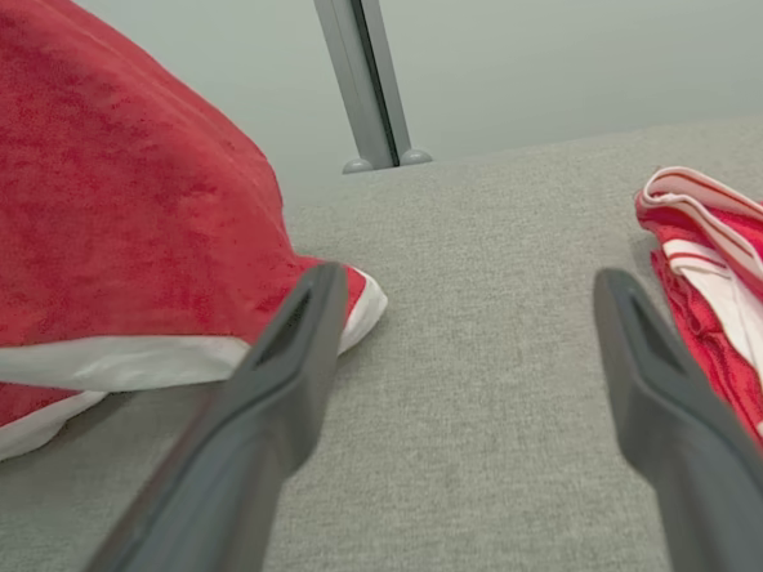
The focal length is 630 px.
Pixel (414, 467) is 0.0 cm above the table.
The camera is 19.7 cm above the table.
